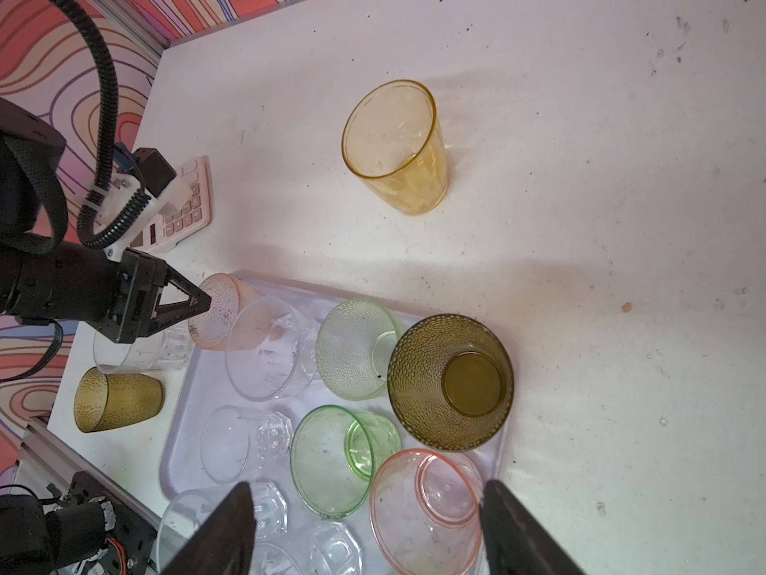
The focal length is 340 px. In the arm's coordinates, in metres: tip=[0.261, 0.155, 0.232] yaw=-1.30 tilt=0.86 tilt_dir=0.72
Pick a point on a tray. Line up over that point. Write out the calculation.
Tray: pixel (207, 391)
Going straight down, the gripper lands at: (452, 453)
Gap right in the image ≈ -0.327 m
Gap up in the image ≈ 0.046 m
Image right, in the arm's axes = (cos(yaw), sin(yaw)) = (cos(-1.30), sin(-1.30)) = (0.267, -0.964)
Image up, in the arm's axes = (-sin(yaw), cos(yaw)) = (0.964, 0.267)
Move = gap right × image right + gap up × image up = -0.327 × (0.267, -0.964) + 0.046 × (0.964, 0.267) = (-0.043, 0.328) m
Target = tip + move = (0.261, 0.155) + (-0.043, 0.328) = (0.218, 0.483) m
Distance to move = √((-0.043)² + 0.328²) = 0.331 m
Lined up already (within 0.02 m)? 0.331 ≥ 0.02, so no
